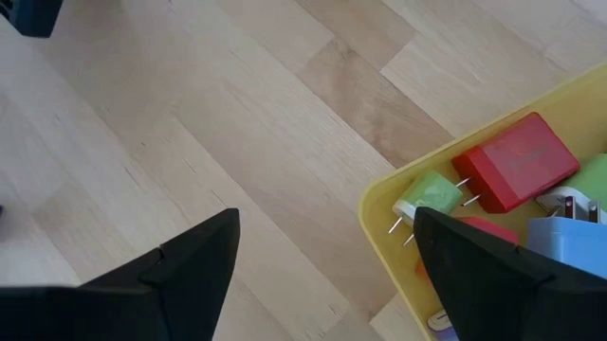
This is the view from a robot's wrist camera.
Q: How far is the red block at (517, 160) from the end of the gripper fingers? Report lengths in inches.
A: About 6in.
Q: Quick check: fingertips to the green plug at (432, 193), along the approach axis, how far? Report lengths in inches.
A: About 3in.
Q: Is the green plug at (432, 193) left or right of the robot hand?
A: Right.
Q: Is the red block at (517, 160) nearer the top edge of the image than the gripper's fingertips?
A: Yes.
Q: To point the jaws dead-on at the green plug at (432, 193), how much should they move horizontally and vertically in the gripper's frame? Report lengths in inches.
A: Right 3in and down 1in.
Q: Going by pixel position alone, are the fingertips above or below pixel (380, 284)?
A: Above.
